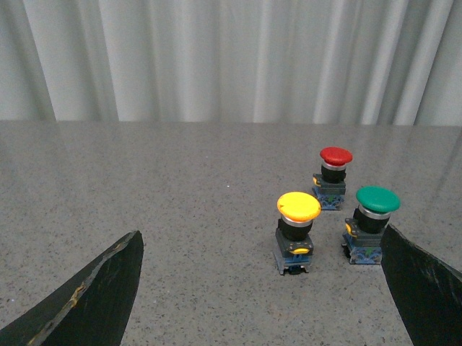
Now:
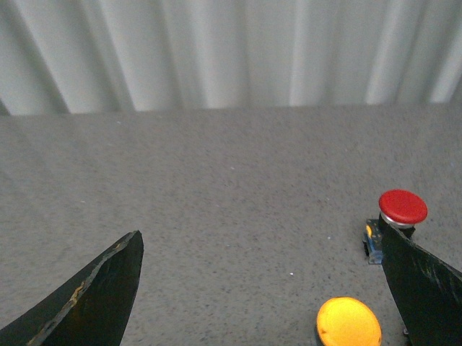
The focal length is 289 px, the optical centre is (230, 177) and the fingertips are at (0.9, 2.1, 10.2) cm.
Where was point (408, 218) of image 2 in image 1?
[341, 160]
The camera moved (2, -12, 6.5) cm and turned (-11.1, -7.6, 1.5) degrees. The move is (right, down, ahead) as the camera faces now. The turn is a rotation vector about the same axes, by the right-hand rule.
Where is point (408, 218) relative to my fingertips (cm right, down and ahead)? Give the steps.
In image 1: (341, 160)
Lens distortion: small
Without the rotation = (341, 160) rotated by (11.1, 7.6, -1.5) degrees = (391, 96)
Shift in y = 96 − 218 = -122 px
Pixels from centre = 96 − 177 = -81 px
Depth = (focal length × move down − pixels from centre × move ahead) ÷ shift = (289 × (-12) − (-81) × 6.5) ÷ (-122) = (-3468 − (-526.5)) ÷ (-122) = -2941.5 ÷ (-122) = 24.1 cm
Right of the camera ≈ 15.0 cm
Down from the camera ≈ 3.4 cm
From the fingertips = (right, down, depth) − fingertips = (15.0, 3.4, 24.1) − (0.9, 2.1, 10.2) = (14.1, 1.3, 13.9) cm
Between the fingers? no
